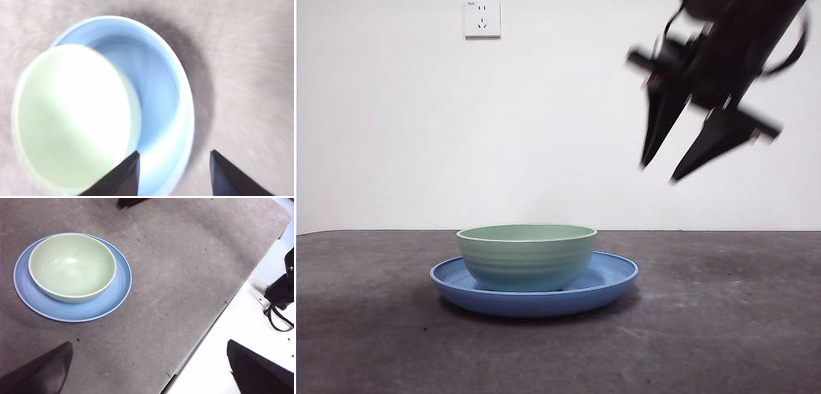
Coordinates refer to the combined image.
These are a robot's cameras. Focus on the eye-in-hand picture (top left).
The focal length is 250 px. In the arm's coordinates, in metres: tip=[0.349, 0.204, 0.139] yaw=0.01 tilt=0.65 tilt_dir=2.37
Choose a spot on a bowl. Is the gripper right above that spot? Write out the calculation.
Bowl: at (75, 117)
Going straight down, the gripper lands at: (233, 140)
Error right in the image ~ -0.161 m
Error up in the image ~ 0.019 m
Image right, in the arm's axes = (cos(yaw), sin(yaw)) = (cos(0.01), sin(0.01)) = (1.000, 0.010)
Image up, in the arm's axes = (-sin(yaw), cos(yaw)) = (-0.010, 1.000)
Move = error right * image right + error up * image up = -0.161 * (1.000, 0.010) + 0.019 * (-0.010, 1.000) = (-0.161, 0.017) m
New position = tip + move = (0.349, 0.204) + (-0.161, 0.017) = (0.188, 0.221) m
Length of the move = sqrt((-0.161)**2 + 0.017**2) = 0.162 m
Lined up (within 0.02 m)? 0.162 >= 0.02, so no
